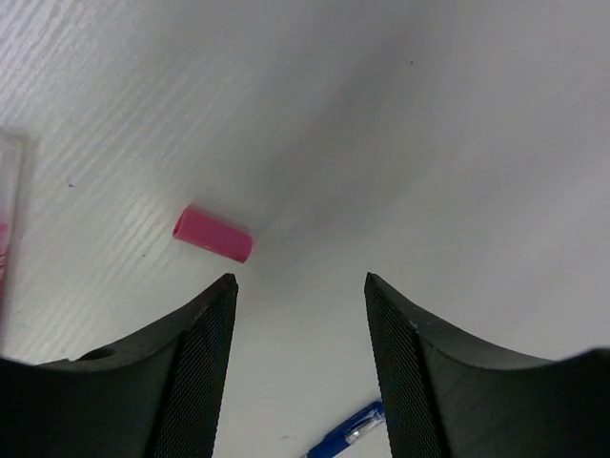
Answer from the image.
| range to the blue pen from gripper tips | 14.7 cm. |
